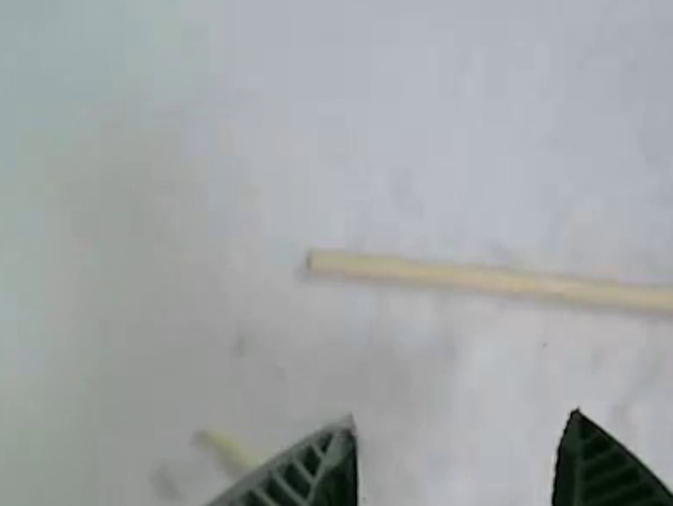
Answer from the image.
camera to point (310, 111) distance pls
21.7 cm
I need the actual distance from point (310, 111) to point (117, 129), not the on-screen one.
5.5 cm
Quick sanity check: point (183, 351) more than 50 cm out from the camera?
no
From this vantage point, how far off is point (197, 411)?
18.9 cm
When you look at this picture and think about how far things are from the camera, which would you say is nearer, point (313, 472) or point (308, 376)?
point (313, 472)
Point (117, 129) — depth?
22.6 cm
Depth of point (200, 252) from the viewer?
20.6 cm
